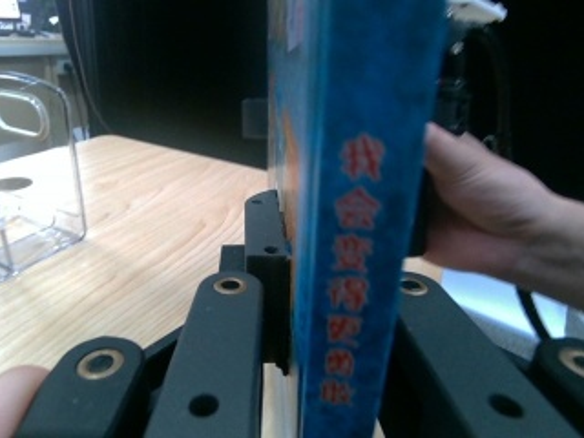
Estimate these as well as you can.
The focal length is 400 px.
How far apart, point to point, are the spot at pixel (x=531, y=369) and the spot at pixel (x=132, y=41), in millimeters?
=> 1626 millimeters
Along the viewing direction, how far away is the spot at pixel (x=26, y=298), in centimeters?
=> 29.3 centimeters
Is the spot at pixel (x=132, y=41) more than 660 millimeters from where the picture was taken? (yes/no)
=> yes
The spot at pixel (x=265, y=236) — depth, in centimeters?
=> 9.3 centimeters
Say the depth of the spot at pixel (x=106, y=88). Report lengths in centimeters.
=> 138.1 centimeters
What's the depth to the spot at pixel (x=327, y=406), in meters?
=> 0.062 meters
